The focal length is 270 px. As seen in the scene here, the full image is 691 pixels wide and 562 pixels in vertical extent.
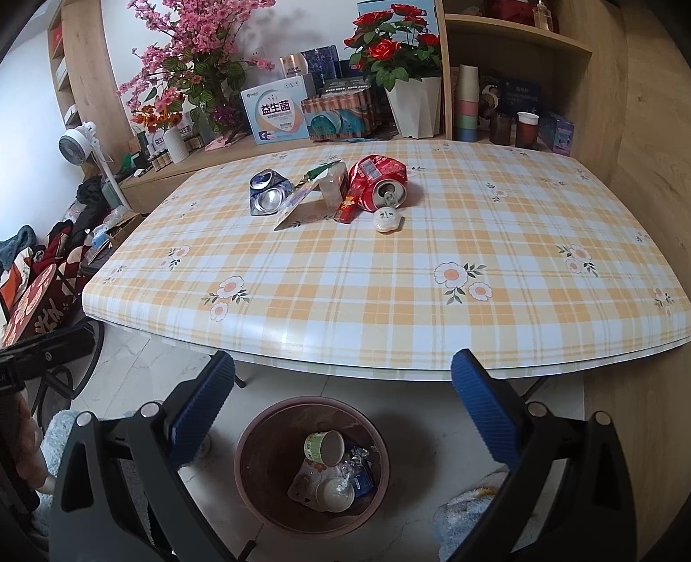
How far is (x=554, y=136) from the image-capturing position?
549 millimetres

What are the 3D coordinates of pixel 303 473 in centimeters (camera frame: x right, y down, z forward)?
(-9.2, 42.6, 48.7)

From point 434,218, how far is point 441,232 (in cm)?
3.5

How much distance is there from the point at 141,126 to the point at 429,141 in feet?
6.598

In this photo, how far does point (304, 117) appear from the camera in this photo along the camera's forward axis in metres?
0.742

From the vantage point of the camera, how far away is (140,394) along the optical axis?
29.12 inches

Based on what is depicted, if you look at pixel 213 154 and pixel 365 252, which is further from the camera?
pixel 213 154

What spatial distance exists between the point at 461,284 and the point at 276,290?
0.208 metres

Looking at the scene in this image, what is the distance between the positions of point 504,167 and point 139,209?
6.382 feet

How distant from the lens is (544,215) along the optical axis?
1.107 feet

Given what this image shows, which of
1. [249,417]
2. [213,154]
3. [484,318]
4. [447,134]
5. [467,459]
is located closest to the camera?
[484,318]

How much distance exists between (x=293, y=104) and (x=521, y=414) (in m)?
0.978

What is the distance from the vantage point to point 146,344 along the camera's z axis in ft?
2.970

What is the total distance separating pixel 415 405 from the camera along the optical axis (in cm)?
64.1

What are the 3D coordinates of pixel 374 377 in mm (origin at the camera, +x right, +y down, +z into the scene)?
(27, 92, 246)

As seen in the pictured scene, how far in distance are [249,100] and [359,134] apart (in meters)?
0.461

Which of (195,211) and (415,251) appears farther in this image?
(195,211)

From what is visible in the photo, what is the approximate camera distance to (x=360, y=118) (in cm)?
67.9

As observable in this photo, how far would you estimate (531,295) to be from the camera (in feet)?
0.809

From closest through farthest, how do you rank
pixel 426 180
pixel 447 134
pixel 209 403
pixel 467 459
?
pixel 209 403 → pixel 426 180 → pixel 467 459 → pixel 447 134

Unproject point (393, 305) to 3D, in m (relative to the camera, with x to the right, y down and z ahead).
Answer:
(0.048, 0.024, 0.271)

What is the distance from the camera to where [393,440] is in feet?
1.922
